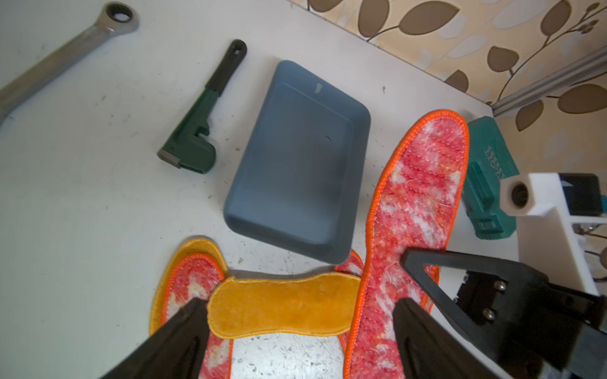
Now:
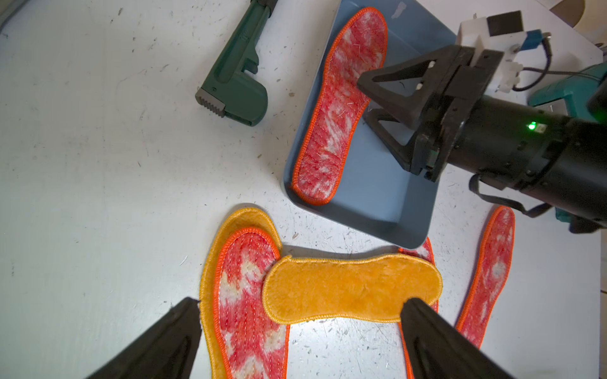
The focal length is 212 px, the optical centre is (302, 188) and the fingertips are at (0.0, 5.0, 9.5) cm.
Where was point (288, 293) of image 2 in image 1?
[230, 309]
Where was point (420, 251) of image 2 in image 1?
[353, 269]
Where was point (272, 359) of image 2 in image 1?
[215, 374]
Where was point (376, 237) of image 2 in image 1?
[311, 257]
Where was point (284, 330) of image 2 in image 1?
[227, 346]
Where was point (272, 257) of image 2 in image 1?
[217, 279]
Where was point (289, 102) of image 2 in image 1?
[235, 155]
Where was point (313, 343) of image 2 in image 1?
[258, 361]
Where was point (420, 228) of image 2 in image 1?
[345, 243]
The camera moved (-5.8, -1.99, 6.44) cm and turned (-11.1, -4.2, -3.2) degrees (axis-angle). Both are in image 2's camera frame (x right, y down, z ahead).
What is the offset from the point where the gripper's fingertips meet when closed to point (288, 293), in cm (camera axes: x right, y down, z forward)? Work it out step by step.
In image 1: (230, 309)
Lens distortion: small
Corrected for the turn = (230, 309) rotated by (11.1, 4.2, 3.2) degrees = (247, 254)
Disparity in x = 247 - 288 = -41 px
Pixels from centre = 247 - 302 = -55 px
Depth = (focal length × move right - pixels from centre × move ahead) / disparity = (212 × (-5.8) - (-55) × 6.44) / (-41) = (-1229.6 - (-354.2)) / (-41) = -875.4 / (-41) = 21.4 cm
Right of the camera ≈ -1.4 cm
Down from the camera ≈ 9.9 cm
From the fingertips = (right, down, depth) - fingertips = (-1.4, 9.9, 21.4) - (0.0, 5.0, 9.5) = (-1.4, 4.9, 11.9) cm
Is that point where the fingertips would close? no
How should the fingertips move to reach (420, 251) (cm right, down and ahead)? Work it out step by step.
In image 1: (353, 269)
Lens distortion: small
Corrected for the turn = (353, 269) rotated by (11.1, 4.2, 3.2) degrees = (363, 229)
Disparity in x = 363 - 420 = -57 px
Pixels from centre = 363 - 302 = 61 px
Depth = (focal length × move right - pixels from centre × move ahead) / disparity = (212 × (-5.8) - 61 × 6.44) / (-57) = (-1229.6 - 392.84) / (-57) = -1622.44 / (-57) = 28.5 cm
Right of the camera ≈ 16.0 cm
Down from the camera ≈ 7.9 cm
From the fingertips = (right, down, depth) - fingertips = (16.0, 7.9, 28.5) - (0.0, 5.0, 9.5) = (16.0, 2.9, 19.0) cm
Is that point where the fingertips would close? no
